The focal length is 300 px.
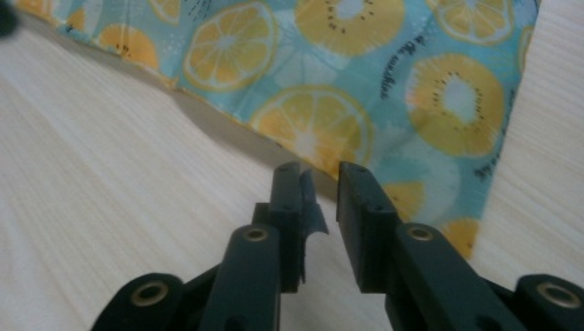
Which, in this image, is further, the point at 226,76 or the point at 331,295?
the point at 226,76

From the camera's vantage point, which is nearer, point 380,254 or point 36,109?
point 380,254

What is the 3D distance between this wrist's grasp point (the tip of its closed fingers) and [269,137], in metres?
0.038

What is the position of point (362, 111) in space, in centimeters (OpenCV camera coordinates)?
(3.5, -2.6, 14.6)

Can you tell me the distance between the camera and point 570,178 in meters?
0.142

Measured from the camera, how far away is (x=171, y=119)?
0.152m

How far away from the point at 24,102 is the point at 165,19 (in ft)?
0.279

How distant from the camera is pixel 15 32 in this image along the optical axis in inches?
7.00

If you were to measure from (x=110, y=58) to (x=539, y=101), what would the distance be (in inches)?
9.50

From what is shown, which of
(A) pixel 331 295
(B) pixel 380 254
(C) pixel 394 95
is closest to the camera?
(B) pixel 380 254

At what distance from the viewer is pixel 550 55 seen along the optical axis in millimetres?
179

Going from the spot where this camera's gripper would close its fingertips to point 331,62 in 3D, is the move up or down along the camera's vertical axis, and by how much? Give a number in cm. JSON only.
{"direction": "up", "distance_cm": 5.8}

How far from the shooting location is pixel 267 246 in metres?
0.065

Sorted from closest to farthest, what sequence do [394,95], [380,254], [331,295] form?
[380,254], [331,295], [394,95]

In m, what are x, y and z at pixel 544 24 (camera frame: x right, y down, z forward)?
(0.163, -0.091, 0.192)

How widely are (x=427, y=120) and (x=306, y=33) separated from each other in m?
0.075

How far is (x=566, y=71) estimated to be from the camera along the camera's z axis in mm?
174

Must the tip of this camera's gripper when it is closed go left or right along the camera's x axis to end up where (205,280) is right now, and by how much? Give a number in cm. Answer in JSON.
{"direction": "left", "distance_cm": 2.7}

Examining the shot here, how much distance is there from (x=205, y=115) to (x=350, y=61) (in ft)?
0.259

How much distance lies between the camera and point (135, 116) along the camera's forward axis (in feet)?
0.500

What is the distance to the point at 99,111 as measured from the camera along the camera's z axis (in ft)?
0.503

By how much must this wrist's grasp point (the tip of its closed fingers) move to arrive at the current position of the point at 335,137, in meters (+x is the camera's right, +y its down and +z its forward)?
(0.011, -0.019, 0.022)

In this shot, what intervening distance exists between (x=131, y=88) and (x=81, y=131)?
0.109ft

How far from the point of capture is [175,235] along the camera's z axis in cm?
12.6

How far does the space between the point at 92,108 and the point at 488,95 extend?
0.665ft

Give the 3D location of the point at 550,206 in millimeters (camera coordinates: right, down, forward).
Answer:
(118, 19, 136)
